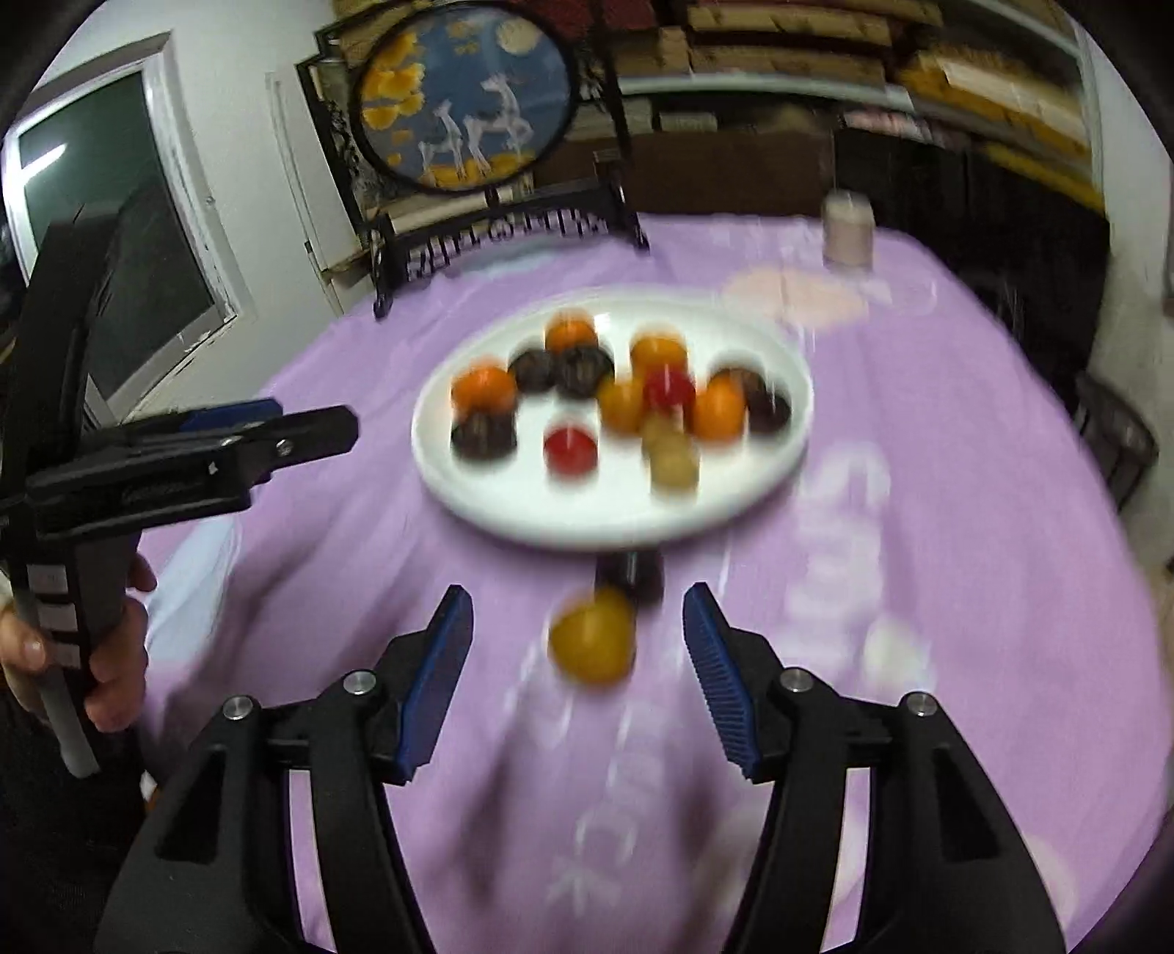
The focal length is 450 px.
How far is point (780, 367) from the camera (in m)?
0.27
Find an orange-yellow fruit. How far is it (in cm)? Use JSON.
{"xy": [593, 639], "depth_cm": 16.6}
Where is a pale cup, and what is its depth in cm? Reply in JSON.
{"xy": [848, 228], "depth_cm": 39.5}
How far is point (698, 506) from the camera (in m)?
0.19
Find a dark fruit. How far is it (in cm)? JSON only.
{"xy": [635, 573], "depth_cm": 18.9}
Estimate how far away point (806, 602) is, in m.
0.18
